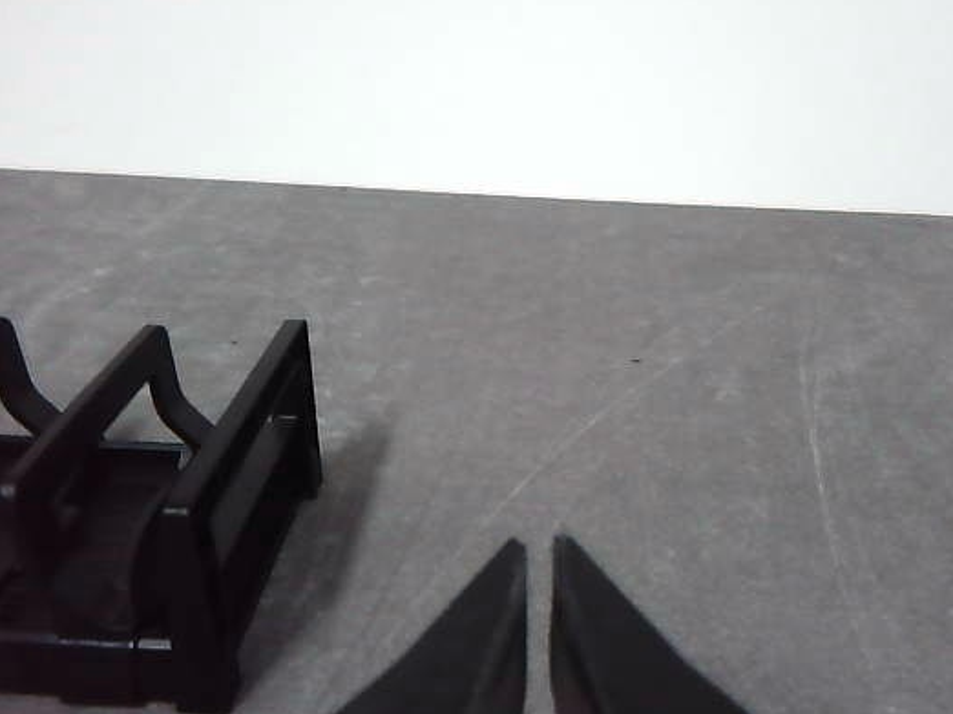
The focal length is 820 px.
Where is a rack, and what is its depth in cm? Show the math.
Position in the image: (139, 534)
Edge pixels: (127, 704), (131, 339)
Size in pixels = sqrt((131 - 127)**2 + (704 - 339)**2) = 365 px
Real size ~ 12.3 cm
Depth = focal length * real size / size in pixels = 820 * 12.3 / 365 = 27.6 cm
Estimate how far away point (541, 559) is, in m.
0.321
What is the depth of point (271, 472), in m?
0.291
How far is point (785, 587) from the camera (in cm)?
31.6
